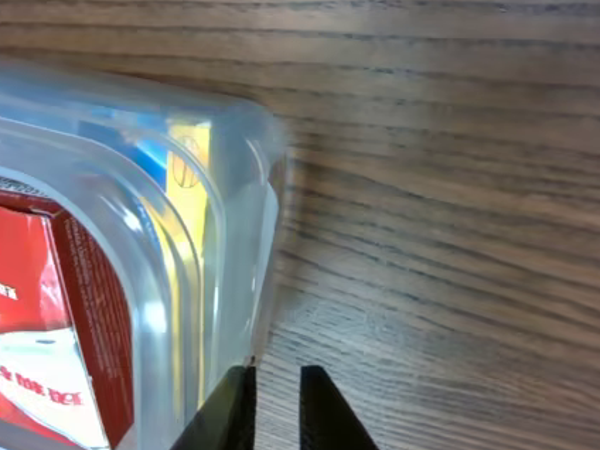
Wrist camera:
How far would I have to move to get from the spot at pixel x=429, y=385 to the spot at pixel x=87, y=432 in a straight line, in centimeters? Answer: 12.1 cm.
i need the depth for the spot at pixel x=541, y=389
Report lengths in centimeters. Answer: 16.4 cm.
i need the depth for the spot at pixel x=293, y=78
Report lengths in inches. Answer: 5.7 in.
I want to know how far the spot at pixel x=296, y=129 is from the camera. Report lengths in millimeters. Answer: 151 mm.
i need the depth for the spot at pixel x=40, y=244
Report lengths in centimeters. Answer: 10.6 cm.
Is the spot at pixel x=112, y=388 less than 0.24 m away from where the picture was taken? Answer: Yes.
